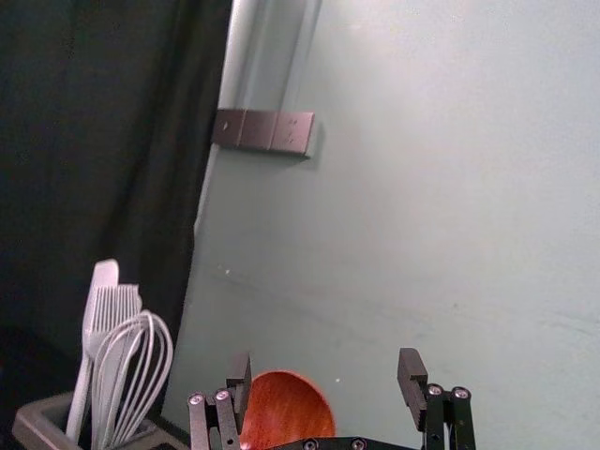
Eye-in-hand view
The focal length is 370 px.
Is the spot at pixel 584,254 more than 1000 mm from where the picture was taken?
Nope.
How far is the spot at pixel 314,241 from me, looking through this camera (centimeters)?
Approx. 77.6 cm.
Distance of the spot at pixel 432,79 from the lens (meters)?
Approx. 0.695 m.
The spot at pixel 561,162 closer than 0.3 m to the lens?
Nope.
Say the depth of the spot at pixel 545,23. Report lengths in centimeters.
Approx. 62.0 cm.
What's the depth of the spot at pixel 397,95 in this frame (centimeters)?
Approx. 72.2 cm.
